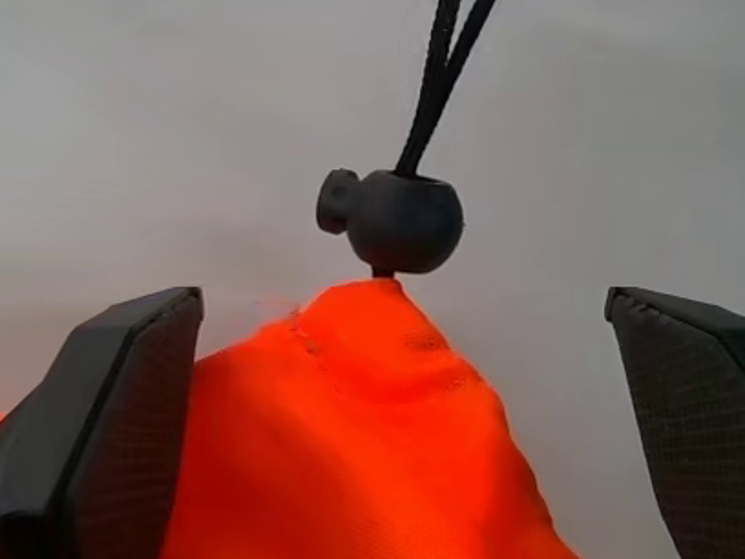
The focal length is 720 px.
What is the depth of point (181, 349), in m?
0.101
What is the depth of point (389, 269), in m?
0.103
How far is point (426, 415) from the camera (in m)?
0.103
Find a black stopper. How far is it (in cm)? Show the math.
Position in the image: (402, 221)
Edges: (318, 222), (462, 222)
Size in the image = 462 - 318 = 144 px
Physical size ≈ 2.1 cm
Depth = focal length · physical size / size in the image = 720 · 2.1 / 144 = 10.5 cm
